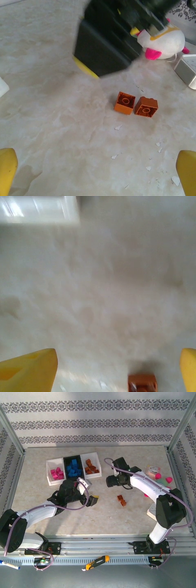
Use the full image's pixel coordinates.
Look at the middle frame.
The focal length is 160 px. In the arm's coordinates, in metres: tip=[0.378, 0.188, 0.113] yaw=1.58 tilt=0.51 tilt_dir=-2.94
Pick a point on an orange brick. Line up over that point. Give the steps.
Orange brick: at (142, 384)
Going straight down, the gripper lands at: (126, 328)
Offset right in the picture ≈ 0.017 m
Offset up in the picture ≈ -0.057 m
Picture right, in the arm's axes = (cos(yaw), sin(yaw)) = (cos(1.58), sin(1.58)) = (-0.009, 1.000)
Picture up, in the arm's axes = (-sin(yaw), cos(yaw)) = (-1.000, -0.009)
Move = offset right · picture right + offset up · picture up = 0.017 · (-0.009, 1.000) + (-0.057) · (-1.000, -0.009) = (0.057, 0.018) m
Goal = tip + move = (0.378, 0.188) + (0.057, 0.018) = (0.435, 0.206) m
Length of the move = √(0.057² + 0.018²) = 0.060 m
Lined up to begin with (within 0.02 m)? 0.060 ≥ 0.02, so no
